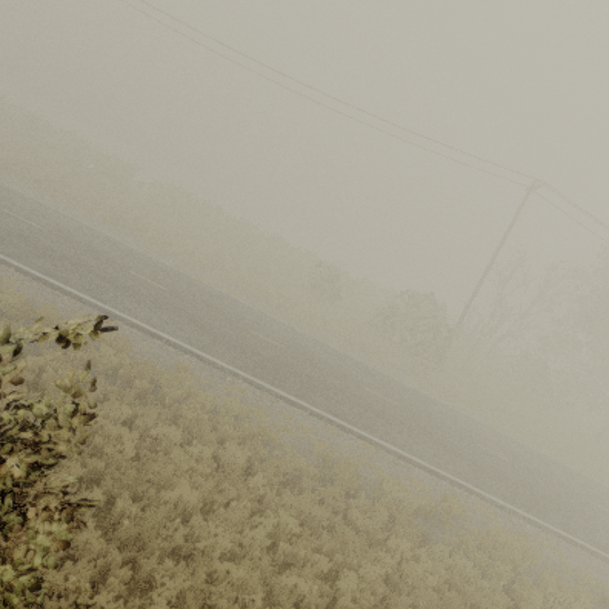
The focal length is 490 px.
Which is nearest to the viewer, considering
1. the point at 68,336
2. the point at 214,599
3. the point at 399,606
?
the point at 68,336

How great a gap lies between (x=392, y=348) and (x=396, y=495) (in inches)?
580

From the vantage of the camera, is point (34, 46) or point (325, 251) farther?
point (34, 46)

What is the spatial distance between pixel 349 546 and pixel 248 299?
51.2ft

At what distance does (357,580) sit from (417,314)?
2044 cm

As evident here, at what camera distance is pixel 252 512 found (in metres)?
10.7

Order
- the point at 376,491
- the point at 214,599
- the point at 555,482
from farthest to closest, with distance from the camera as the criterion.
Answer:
the point at 555,482, the point at 376,491, the point at 214,599

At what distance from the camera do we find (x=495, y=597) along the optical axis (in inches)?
420

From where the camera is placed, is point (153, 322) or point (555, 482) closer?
point (153, 322)

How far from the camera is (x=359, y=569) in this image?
10115 millimetres

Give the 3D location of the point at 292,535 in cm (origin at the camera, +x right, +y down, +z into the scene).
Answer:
(-17, 479, 1046)

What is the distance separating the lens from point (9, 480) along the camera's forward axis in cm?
375

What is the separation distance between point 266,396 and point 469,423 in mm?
10270

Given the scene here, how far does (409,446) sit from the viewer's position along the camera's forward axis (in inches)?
634

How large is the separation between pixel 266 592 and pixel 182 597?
1666 millimetres

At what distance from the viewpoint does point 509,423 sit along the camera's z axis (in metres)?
24.7

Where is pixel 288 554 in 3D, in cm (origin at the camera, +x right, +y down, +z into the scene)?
(-25, 482, 976)

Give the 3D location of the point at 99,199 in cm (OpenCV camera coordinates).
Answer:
(-1078, -568, 2808)

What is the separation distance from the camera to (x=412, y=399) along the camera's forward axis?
20.5 metres

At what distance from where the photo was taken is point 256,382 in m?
15.8

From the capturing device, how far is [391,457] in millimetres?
15212

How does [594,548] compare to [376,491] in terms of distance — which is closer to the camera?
[376,491]
